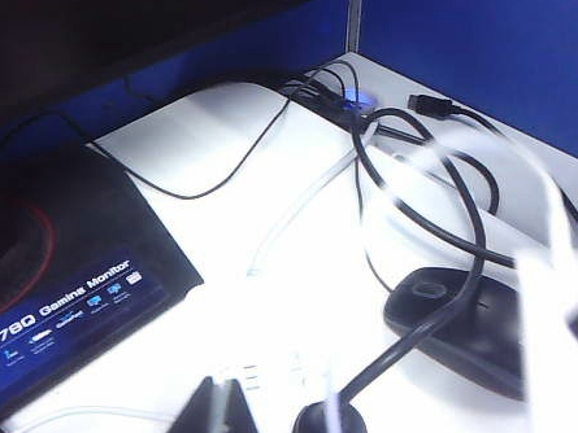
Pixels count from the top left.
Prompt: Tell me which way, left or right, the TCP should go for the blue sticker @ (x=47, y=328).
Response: Left, as far as I can tell.

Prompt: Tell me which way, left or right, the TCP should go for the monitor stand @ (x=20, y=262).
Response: Left, as far as I can tell.

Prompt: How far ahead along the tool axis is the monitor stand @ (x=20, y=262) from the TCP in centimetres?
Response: 24.1 centimeters or so.

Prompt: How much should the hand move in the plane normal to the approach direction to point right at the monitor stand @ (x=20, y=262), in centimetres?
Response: You'd move 16.5 centimeters to the left and 17.8 centimeters down.

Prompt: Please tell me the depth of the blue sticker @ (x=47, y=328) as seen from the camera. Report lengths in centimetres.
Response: Estimated at 35.6 centimeters.

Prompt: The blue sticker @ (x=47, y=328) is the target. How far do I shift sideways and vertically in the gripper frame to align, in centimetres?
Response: The sideways and vertical offset from the gripper's axis to the blue sticker @ (x=47, y=328) is 13.2 centimeters to the left and 18.8 centimeters down.

